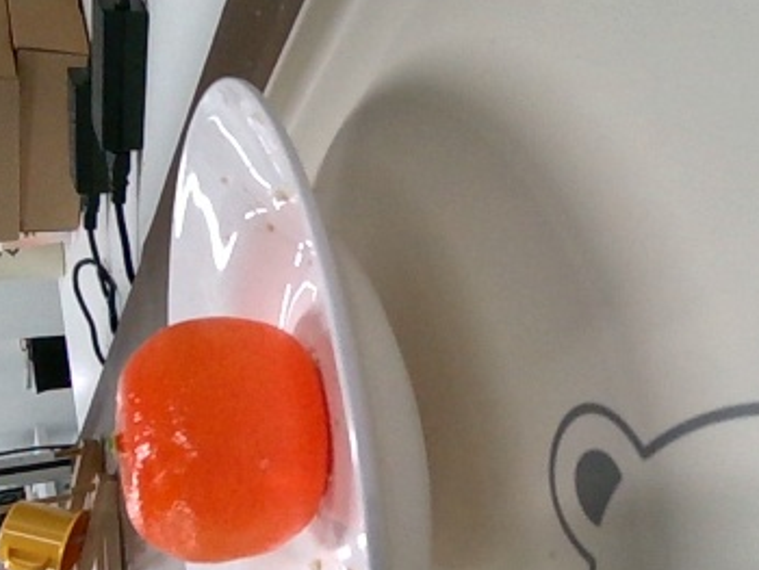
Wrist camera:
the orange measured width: 5.9 cm
